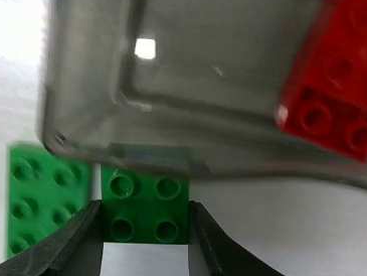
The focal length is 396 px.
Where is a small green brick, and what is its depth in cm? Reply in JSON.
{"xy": [144, 210], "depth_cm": 13.8}
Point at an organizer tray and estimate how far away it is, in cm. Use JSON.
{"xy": [252, 167], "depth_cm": 15.3}
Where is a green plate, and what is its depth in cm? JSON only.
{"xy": [43, 202], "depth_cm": 15.4}
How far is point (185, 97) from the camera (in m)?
0.148
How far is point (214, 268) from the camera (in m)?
0.085
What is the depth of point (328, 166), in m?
0.151
